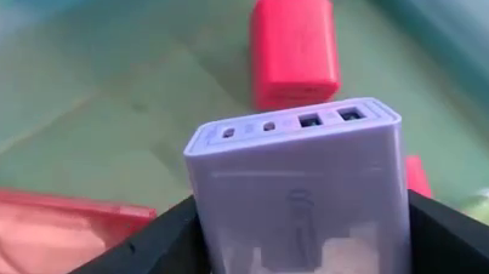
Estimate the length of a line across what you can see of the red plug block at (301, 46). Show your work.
True size ≈ 3.5 cm
Endpoints: (250, 51), (336, 43)
Size in the image = √((336 − 250)² + (51 − 43)²) = 86 px
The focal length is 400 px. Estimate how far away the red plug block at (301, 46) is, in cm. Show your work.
Depth = focal length × true size ÷ size in the image = 400 × 3.5 ÷ 86 = 16.3 cm
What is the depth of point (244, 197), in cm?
8.2
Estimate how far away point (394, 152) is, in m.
0.081
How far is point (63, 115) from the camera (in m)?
0.159
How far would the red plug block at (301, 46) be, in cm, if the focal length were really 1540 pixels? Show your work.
Depth = focal length × true size ÷ size in the image = 1540 × 3.5 ÷ 86 = 62.7 cm
